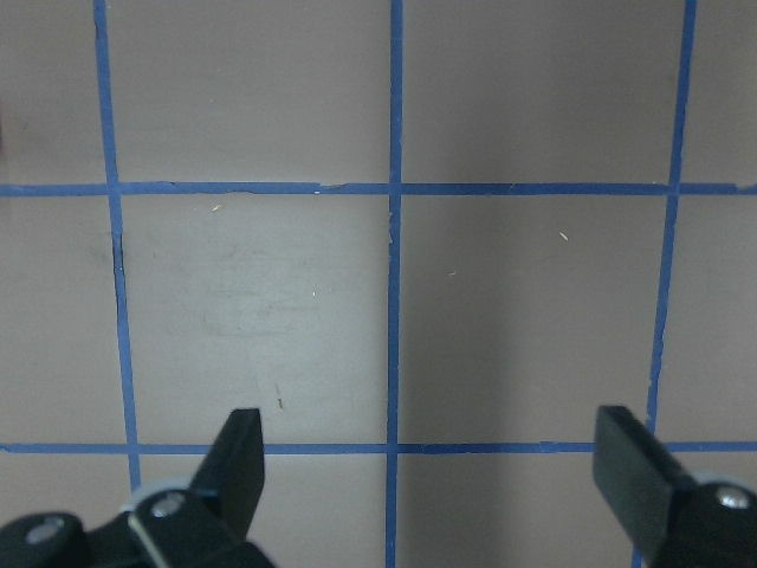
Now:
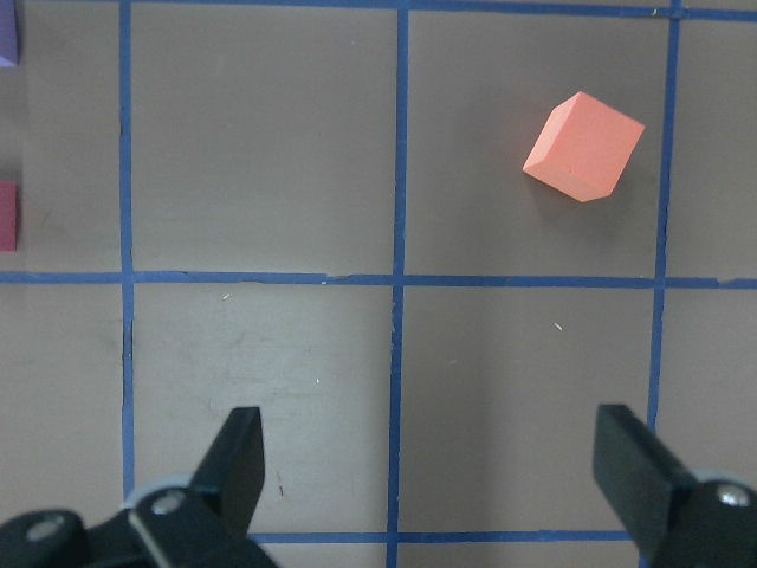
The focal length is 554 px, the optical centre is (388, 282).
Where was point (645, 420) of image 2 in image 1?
[651, 333]
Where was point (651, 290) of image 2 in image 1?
[664, 197]
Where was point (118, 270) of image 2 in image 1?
[104, 181]
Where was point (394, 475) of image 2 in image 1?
[393, 388]
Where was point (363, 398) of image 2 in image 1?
[361, 311]
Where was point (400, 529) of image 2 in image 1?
[400, 440]
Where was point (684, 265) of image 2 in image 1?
[700, 170]
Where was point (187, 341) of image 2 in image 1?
[179, 254]
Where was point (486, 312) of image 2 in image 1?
[488, 222]
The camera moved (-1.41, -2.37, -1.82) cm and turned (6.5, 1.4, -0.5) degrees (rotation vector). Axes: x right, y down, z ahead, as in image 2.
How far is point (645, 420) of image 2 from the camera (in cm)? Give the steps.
Match in image 1: (651, 333)
Lens distortion: small
With the camera's turn undone = (651, 333) rotated by (-6.5, -1.4, 0.5) degrees = (638, 399)
Shift in y = 399 - 420 = -21 px
Pixels from centre = 399 - 282 = 117 px
Depth = (focal length * move down - pixels from centre * move ahead) / shift = (554 * (-2.37) - 117 * (-1.82)) / (-21) = (-1312.98 - (-212.94)) / (-21) = -1100.04 / (-21) = 52.4 cm
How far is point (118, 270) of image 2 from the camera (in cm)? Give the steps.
Match in image 1: (104, 181)
Lens distortion: small
With the camera's turn undone = (104, 181) rotated by (-6.5, -1.4, 0.5) degrees = (92, 242)
Shift in y = 242 - 270 = -28 px
Pixels from centre = 242 - 282 = -40 px
Depth = (focal length * move down - pixels from centre * move ahead) / shift = (554 * (-2.37) - (-40) * (-1.82)) / (-28) = (-1312.98 - 72.8) / (-28) = -1385.78 / (-28) = 49.5 cm
